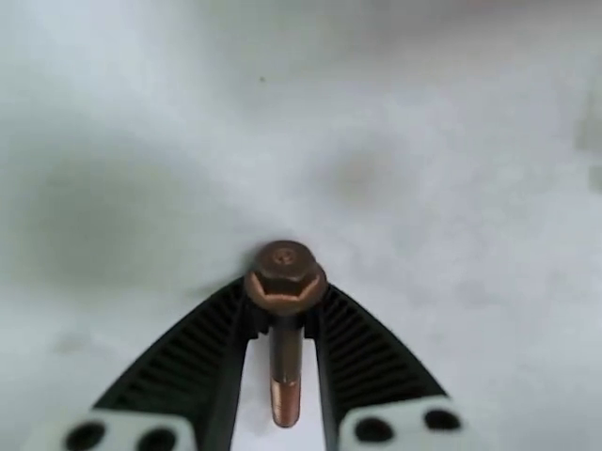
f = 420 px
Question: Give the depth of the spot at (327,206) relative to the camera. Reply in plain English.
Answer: In this image, the depth of the spot at (327,206) is roughly 113 mm.

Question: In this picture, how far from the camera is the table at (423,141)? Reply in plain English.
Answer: The camera sees the table at (423,141) at a depth of 105 mm.

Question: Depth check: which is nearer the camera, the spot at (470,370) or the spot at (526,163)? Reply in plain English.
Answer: Measured from the camera, the closer of the spot at (470,370) and the spot at (526,163) is the spot at (526,163).

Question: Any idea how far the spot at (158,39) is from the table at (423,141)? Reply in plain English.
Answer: distance from the spot at (158,39) to the table at (423,141) is roughly 65 mm

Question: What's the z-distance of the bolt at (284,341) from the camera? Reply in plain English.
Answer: From where the picture was taken, the bolt at (284,341) is about 120 mm away.

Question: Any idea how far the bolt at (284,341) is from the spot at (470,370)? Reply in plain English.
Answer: The Euclidean distance from the bolt at (284,341) to the spot at (470,370) measures 71 mm.

